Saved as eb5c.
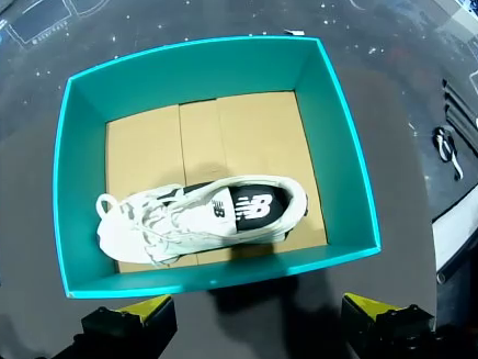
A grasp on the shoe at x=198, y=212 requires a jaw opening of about 7.6 centimetres.
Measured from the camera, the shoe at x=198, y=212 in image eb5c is 26.2 centimetres away.
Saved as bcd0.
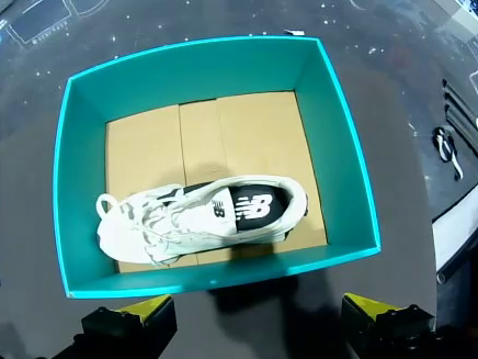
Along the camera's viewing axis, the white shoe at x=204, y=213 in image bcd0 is 26.1 centimetres out.
